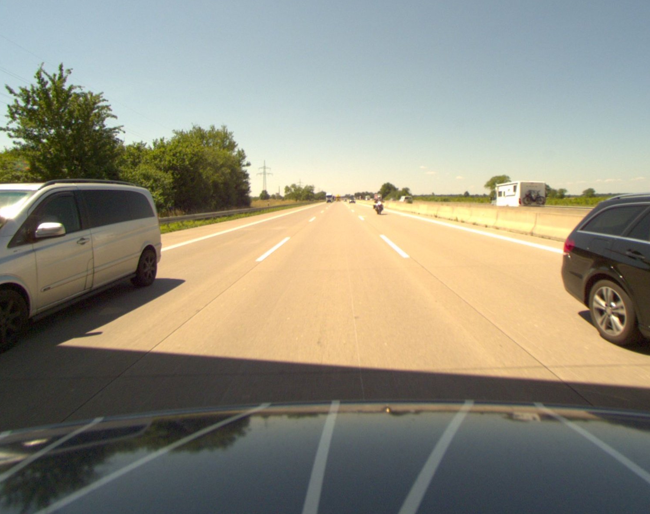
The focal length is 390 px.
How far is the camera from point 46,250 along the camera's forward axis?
4.95 m

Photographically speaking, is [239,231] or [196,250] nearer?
[196,250]

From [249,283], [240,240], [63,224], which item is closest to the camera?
[63,224]

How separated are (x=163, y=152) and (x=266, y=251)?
86.5ft

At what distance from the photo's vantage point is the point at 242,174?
55.2m

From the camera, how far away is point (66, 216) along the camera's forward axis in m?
5.87

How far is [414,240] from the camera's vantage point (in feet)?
48.1

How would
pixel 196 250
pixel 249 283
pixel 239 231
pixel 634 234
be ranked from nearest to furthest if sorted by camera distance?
pixel 634 234, pixel 249 283, pixel 196 250, pixel 239 231

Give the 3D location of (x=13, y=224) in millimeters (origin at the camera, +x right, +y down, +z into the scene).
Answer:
(-4572, -498, 5914)

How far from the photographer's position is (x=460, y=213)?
22.7 meters

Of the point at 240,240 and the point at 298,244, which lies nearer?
the point at 298,244

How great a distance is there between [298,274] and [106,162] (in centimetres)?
2558

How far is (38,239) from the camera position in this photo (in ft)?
15.9

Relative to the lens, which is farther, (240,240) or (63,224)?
(240,240)

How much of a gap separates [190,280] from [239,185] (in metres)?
48.2

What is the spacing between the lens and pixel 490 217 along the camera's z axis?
1815cm

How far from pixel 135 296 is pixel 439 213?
928 inches

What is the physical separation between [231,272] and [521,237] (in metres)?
6.26

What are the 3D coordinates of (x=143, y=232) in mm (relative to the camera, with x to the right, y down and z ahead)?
(-3348, -479, 7373)

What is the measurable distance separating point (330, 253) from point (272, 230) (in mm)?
9464

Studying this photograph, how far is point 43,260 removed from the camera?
496cm

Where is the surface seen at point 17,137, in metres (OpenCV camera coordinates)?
(-20.78, -8.10, 26.36)

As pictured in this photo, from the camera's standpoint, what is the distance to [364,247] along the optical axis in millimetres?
13082
